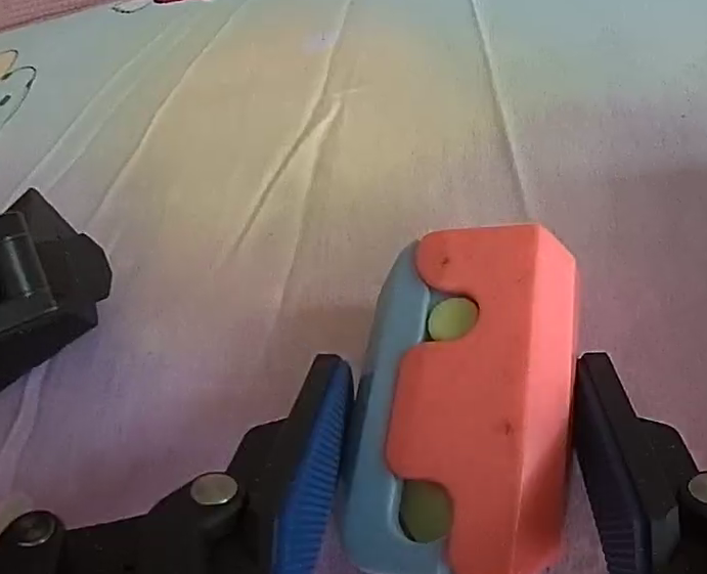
what is distance of the cartoon blanket near (339, 119) to the camera
[inches] A rough figure will do.
=> approximately 8 inches
Which is nearer to the camera, would you say: point (15, 318) or point (85, 157)?
=> point (15, 318)
How far into the scene is point (586, 269), counting from the camera? [inches] A rough figure will do.
=> approximately 6 inches
